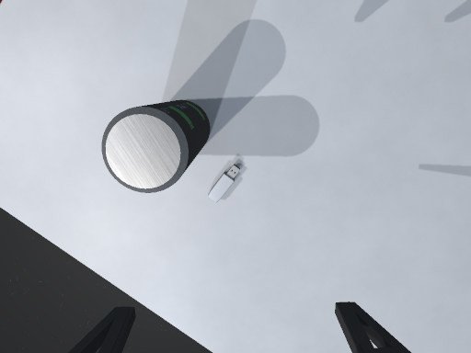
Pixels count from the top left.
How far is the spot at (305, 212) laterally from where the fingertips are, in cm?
Right by 7.5 centimeters.

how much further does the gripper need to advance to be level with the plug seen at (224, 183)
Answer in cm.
Around 22.4 centimeters.

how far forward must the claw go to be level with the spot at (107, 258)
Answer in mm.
Around 239 millimeters.

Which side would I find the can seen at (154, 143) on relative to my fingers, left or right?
Left.

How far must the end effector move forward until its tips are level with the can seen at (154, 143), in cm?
Around 10.6 centimeters.

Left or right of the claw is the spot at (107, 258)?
Left.

